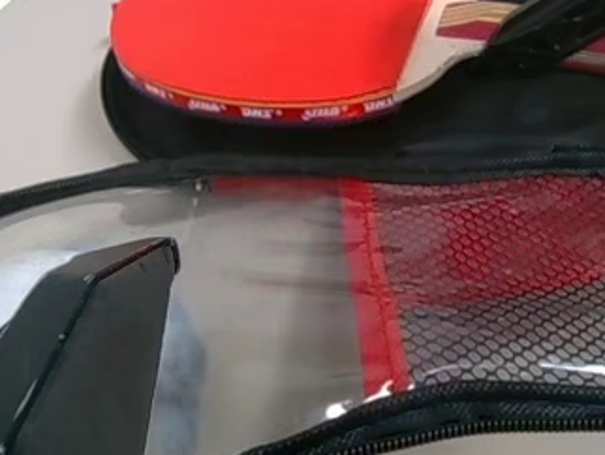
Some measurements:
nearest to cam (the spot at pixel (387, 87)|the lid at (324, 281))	the lid at (324, 281)
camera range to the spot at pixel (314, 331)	23 cm
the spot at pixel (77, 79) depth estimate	37 cm
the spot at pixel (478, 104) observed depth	30 cm
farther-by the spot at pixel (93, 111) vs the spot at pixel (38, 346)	28 cm
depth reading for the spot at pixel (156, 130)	33 cm
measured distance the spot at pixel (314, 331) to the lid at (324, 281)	2 cm
